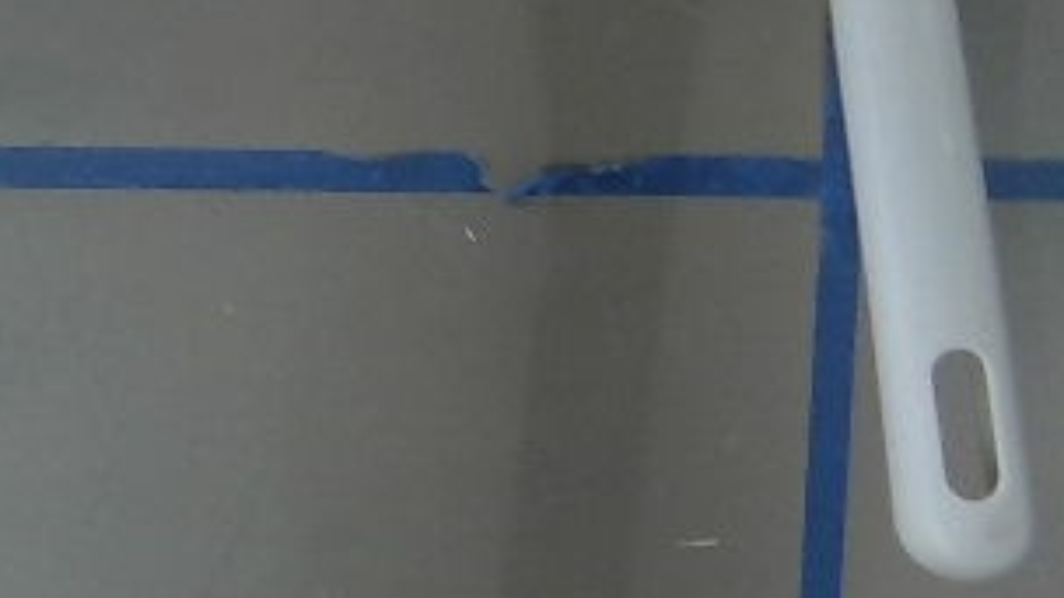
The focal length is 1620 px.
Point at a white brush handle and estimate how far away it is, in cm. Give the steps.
Position in the image: (918, 187)
Edges: (866, 265), (991, 249)
Size in pixels = sqrt((991 - 866)^2 + (265 - 249)^2) = 126 px
Actual size: about 2.3 cm
Distance from the camera = focal length * actual size / size in pixels = 1620 * 2.3 / 126 = 29.6 cm
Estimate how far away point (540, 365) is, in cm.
39.0
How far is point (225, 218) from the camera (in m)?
0.39
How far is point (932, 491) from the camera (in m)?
0.30
